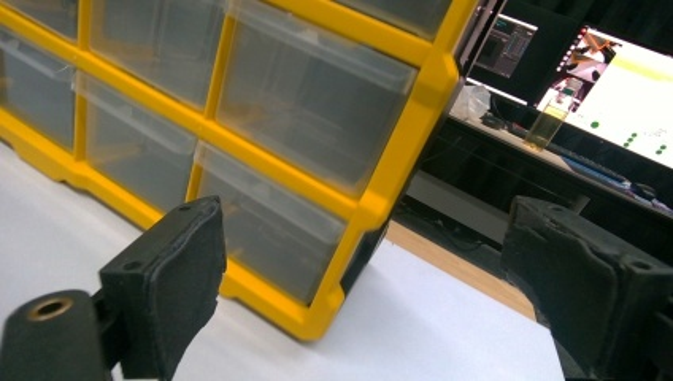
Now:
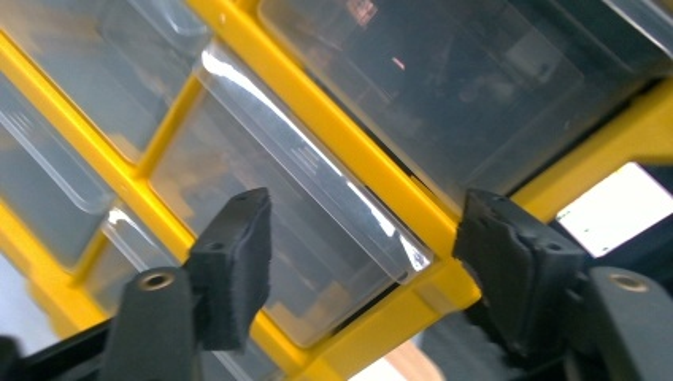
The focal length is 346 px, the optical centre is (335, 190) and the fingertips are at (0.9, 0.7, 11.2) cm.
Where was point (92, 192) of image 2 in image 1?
[182, 139]
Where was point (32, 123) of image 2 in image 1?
[132, 107]
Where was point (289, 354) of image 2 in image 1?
[346, 203]
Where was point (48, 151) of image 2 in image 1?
[146, 122]
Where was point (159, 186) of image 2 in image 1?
[224, 120]
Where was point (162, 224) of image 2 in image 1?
[234, 145]
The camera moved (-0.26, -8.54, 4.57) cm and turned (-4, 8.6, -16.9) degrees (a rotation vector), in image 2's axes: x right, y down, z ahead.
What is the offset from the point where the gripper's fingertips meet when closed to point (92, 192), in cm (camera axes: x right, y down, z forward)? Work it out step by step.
In image 1: (182, 139)
Lens distortion: small
Without the rotation = (182, 139) rotated by (4, -8.6, 16.9) degrees = (140, 54)
Disparity in y = 54 - 192 = -138 px
Pixels from centre = 54 - 190 = -136 px
Depth = (focal length * move down - pixels from centre * move ahead) / disparity = (346 * (-8.54) - (-136) * 4.57) / (-138) = (-2954.84 - (-621.52)) / (-138) = -2333.32 / (-138) = 16.9 cm
Right of the camera = (x - centre x) * depth / focal length = (92 - 335) * 16.9 / 346 = -11.9 cm
Down from the camera = (y - centre y) * depth / focal length = (192 - 190) * 16.9 / 346 = 0.1 cm
From the fingertips = (right, down, depth) - fingertips = (-11.9, 0.1, 16.9) - (0.9, 0.7, 11.2) = (-12.8, -0.6, 5.7) cm
Between the fingers? no
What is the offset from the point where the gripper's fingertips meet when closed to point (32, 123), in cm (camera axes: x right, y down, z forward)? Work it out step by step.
In image 1: (132, 107)
Lens distortion: small
Without the rotation = (132, 107) rotated by (4, -8.6, 16.9) degrees = (92, -1)
Disparity in y = -1 - 123 = -124 px
Pixels from centre = -1 - 190 = -191 px
Depth = (focal length * move down - pixels from centre * move ahead) / disparity = (346 * (-8.54) - (-191) * 4.57) / (-124) = (-2954.84 - (-872.87)) / (-124) = -2081.97 / (-124) = 16.8 cm
Right of the camera ≈ -14.9 cm
Down from the camera ≈ -3.3 cm
From the fingertips = (right, down, depth) - fingertips = (-14.9, -3.3, 16.8) - (0.9, 0.7, 11.2) = (-15.8, -4.0, 5.6) cm
Between the fingers? no
